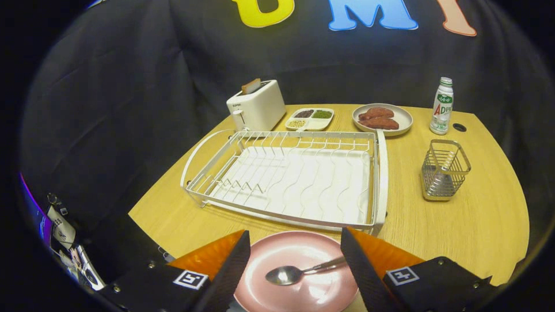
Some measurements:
depth of the metal spoon at pixel 296,272 Answer: 0.231 m
How far away does the white bottle at pixel 442,107 sit from the point where this was shot? Answer: 0.358 m
Answer this for the image: pixel 259,40 closer to the camera than the white toaster at pixel 257,106? Reply YES or NO. Answer: NO
What distance is there between pixel 259,40 and the metal spoon at pixel 296,272? Answer: 0.902 m
Nearer to camera: pixel 436,232, or pixel 167,61? Answer: pixel 436,232
